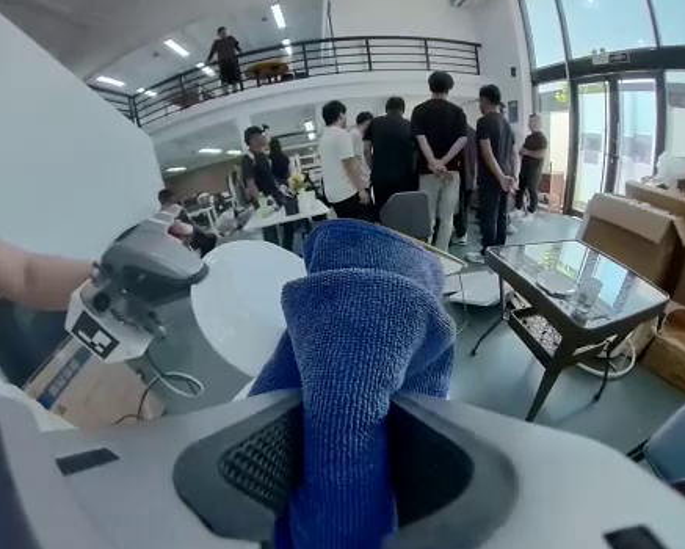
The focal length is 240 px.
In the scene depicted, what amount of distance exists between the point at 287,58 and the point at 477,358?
580.9 cm

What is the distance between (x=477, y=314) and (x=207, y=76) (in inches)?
251.48

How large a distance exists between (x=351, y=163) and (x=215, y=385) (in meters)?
1.985

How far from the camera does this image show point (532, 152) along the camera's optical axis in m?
2.711

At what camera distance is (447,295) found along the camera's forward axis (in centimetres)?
184.4

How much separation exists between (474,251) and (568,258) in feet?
5.655

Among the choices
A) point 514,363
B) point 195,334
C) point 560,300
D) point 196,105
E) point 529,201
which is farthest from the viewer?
point 196,105

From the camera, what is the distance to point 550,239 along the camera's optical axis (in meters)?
2.504

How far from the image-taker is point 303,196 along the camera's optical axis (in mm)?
1901

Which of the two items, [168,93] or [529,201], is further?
[168,93]

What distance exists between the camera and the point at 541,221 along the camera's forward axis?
3082mm

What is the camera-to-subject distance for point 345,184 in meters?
2.029

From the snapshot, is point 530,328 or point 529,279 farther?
point 530,328

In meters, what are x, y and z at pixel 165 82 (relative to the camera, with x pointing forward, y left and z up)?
(3.621, 3.927, 4.192)

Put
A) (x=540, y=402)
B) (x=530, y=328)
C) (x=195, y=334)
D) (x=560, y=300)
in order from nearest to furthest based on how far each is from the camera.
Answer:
(x=560, y=300)
(x=540, y=402)
(x=530, y=328)
(x=195, y=334)

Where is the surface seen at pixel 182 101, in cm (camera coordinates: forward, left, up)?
(391.5, 351.9, 376.2)

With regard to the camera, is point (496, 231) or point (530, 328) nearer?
point (530, 328)

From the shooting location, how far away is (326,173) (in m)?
2.066

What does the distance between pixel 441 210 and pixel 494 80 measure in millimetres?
4419

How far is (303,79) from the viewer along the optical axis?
145.28 inches

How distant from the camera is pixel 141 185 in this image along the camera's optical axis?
2335 millimetres

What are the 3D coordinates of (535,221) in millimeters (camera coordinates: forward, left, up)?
(3107, -3091, 842)

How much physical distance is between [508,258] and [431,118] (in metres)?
1.482
